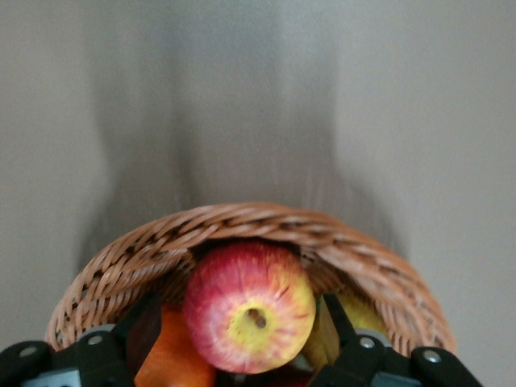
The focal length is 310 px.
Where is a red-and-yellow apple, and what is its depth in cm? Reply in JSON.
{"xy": [248, 305], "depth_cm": 15.2}
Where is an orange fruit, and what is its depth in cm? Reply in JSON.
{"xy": [165, 364], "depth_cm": 16.4}
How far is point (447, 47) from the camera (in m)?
0.191
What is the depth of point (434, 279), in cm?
23.1
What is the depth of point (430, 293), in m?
0.163
